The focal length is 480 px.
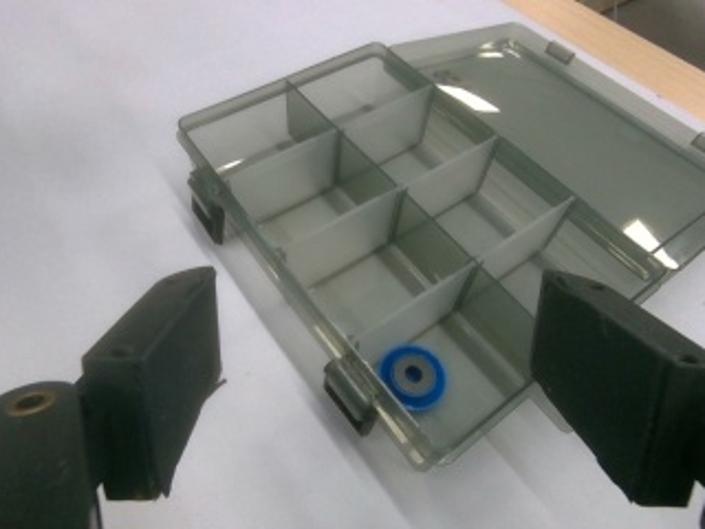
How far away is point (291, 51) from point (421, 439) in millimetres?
293

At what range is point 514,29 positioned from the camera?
14.09 inches

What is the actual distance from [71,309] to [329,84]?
182 mm

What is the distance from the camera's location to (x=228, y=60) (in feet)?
1.105

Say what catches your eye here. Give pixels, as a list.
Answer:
- blue ring [415,378]

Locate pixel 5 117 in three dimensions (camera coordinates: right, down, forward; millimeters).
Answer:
(-217, -92, 288)

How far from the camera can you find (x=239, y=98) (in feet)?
0.810

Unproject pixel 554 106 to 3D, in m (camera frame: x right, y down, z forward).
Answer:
(0.134, -0.105, 0.325)

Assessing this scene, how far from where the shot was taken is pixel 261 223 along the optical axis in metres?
0.253

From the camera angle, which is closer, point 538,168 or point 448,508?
point 448,508

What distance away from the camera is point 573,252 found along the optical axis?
254mm

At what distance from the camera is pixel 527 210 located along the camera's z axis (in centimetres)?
27.1

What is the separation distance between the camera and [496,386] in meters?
0.213

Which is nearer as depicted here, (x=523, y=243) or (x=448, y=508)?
(x=448, y=508)

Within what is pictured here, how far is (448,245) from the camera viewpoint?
211 mm

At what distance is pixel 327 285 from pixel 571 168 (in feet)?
0.562

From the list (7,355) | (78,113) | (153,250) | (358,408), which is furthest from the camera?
(78,113)

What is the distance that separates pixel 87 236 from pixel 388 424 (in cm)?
18.1
